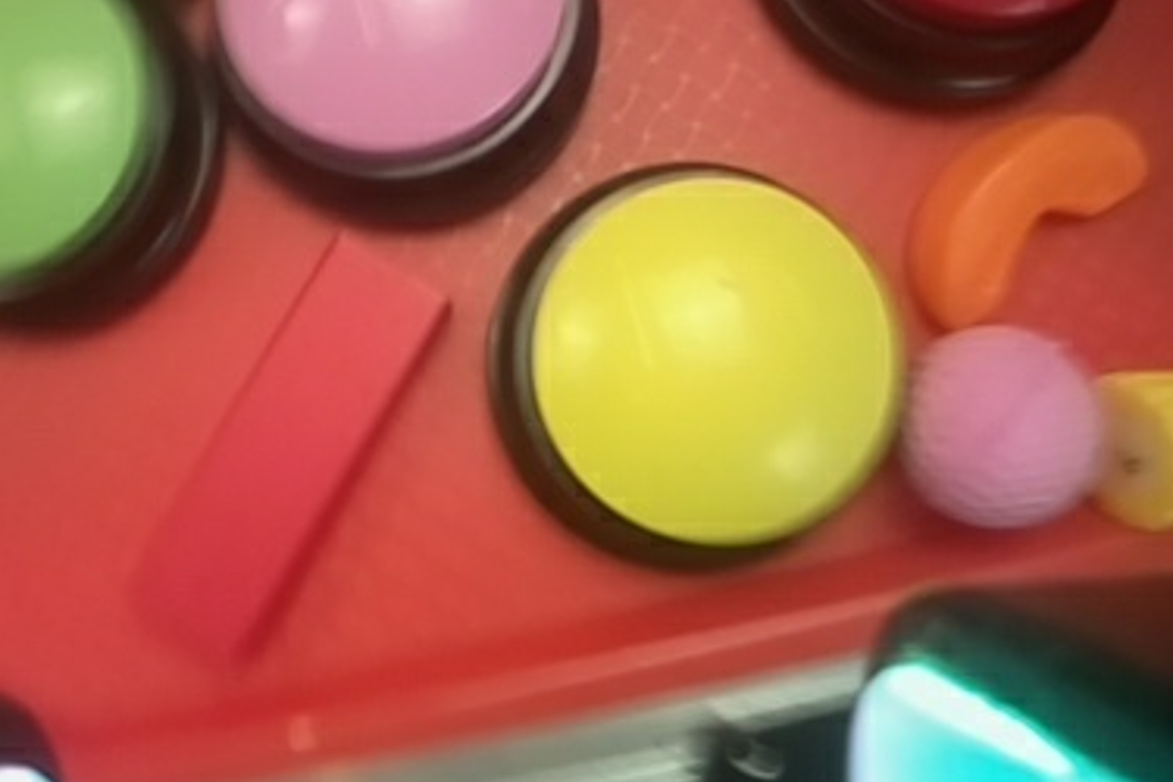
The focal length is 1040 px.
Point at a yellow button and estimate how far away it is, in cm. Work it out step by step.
Location: (674, 270)
Endpoints: (576, 221), (850, 495)
Span in the image = √((850 − 576)² + (495 − 221)²) = 387 px
Physical span ≈ 8.3 cm
Depth = focal length × physical span ÷ span in the image = 1040 × 8.3 ÷ 387 = 22.3 cm
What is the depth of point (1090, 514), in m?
0.239
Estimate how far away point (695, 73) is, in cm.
26.0
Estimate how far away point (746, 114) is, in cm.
25.8
